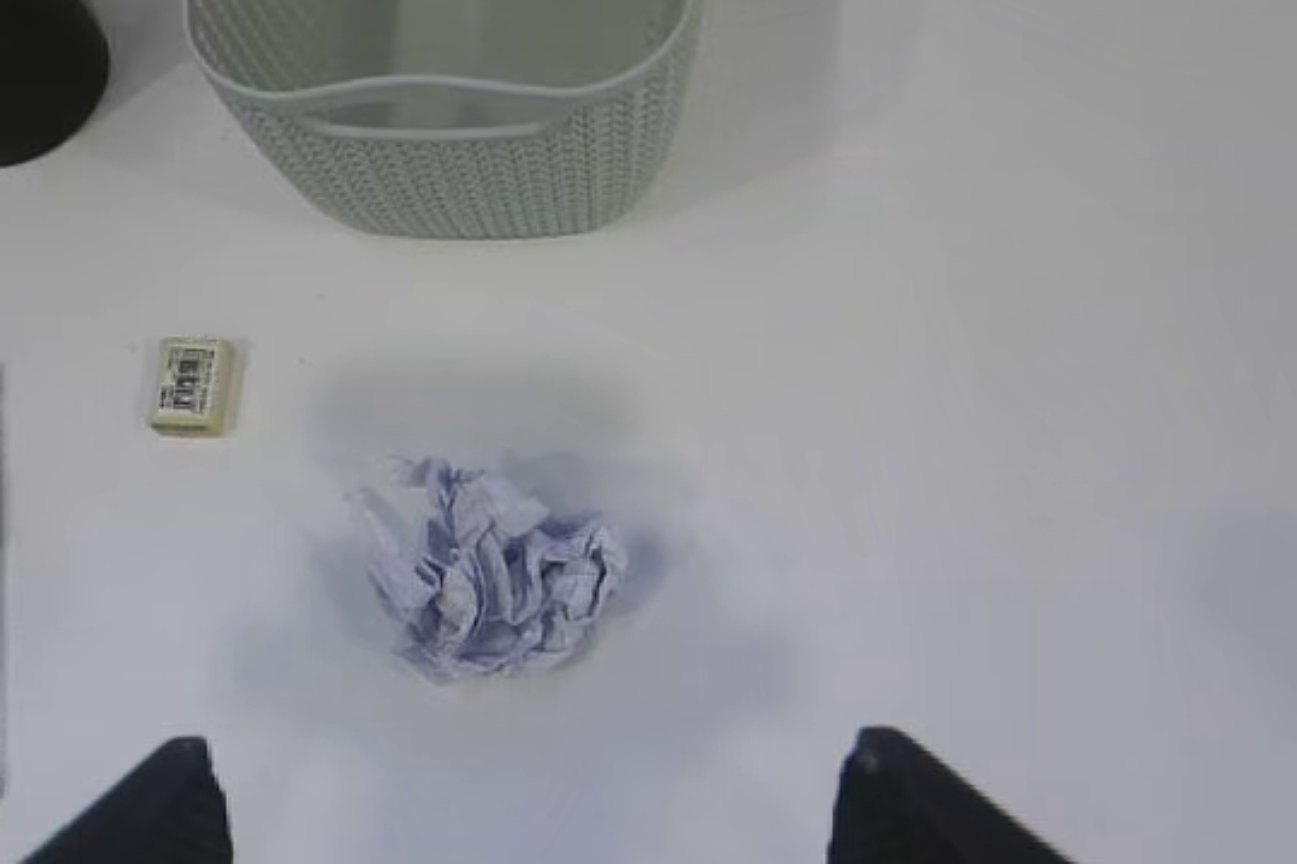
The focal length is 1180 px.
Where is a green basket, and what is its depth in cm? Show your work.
Position in the image: (443, 135)
Edges: (232, 114), (679, 114)
Size in pixels = 679 - 232 = 447 px
True size ≈ 13.3 cm
Depth = focal length * true size / size in pixels = 1180 * 13.3 / 447 = 35.1 cm
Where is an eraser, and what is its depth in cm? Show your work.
Position in the image: (188, 386)
Edges: (188, 438), (201, 337)
Size in pixels = sqrt((201 - 188)^2 + (438 - 337)^2) = 102 px
True size ≈ 3.5 cm
Depth = focal length * true size / size in pixels = 1180 * 3.5 / 102 = 40.5 cm
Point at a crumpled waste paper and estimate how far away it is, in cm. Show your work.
Position in the image: (489, 571)
Edges: (370, 575), (624, 548)
Size in pixels = sqrt((624 - 370)^2 + (575 - 548)^2) = 255 px
True size ≈ 7.5 cm
Depth = focal length * true size / size in pixels = 1180 * 7.5 / 255 = 34.7 cm
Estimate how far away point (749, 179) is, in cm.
40.8
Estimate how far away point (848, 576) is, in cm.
35.8
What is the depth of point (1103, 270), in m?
0.381
